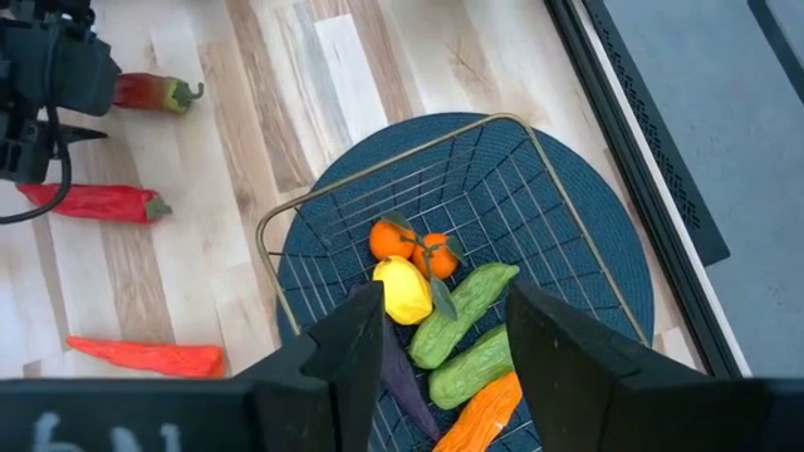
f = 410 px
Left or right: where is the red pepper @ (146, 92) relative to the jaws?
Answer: left
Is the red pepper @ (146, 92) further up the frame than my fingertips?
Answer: yes
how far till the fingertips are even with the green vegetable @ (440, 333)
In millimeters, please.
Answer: 211
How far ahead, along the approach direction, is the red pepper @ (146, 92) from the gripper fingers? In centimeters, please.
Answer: 32.9
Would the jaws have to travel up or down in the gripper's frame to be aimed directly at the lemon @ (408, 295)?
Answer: down
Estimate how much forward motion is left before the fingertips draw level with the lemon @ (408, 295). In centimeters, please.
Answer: 21.9
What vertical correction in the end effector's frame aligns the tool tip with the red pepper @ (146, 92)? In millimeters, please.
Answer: 40 up
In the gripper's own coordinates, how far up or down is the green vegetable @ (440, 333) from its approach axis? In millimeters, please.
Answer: 160 down
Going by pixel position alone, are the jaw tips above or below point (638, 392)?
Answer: above
